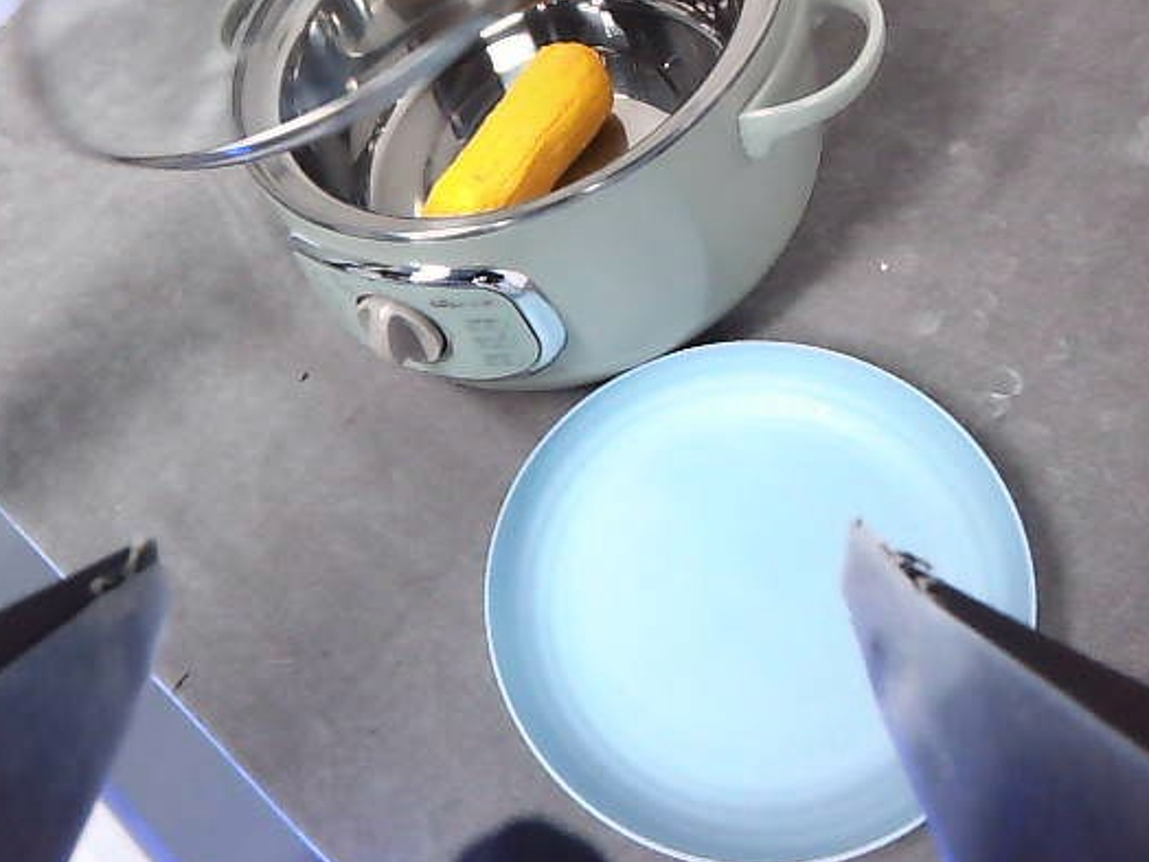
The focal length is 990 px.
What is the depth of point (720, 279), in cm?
40.6
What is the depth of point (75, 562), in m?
0.502
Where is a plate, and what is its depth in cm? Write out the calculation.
Location: (676, 652)
Edge pixels: (616, 829), (877, 369)
Apparent size = √((877 - 616)² + (829 - 369)²) = 529 px
True size ≈ 20.0 cm
Distance = focal length · true size / apparent size = 990 · 20.0 / 529 = 37.4 cm
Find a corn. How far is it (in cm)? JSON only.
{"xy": [558, 104], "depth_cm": 43.4}
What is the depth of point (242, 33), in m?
0.441
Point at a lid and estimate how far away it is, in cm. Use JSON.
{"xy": [134, 33], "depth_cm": 72.5}
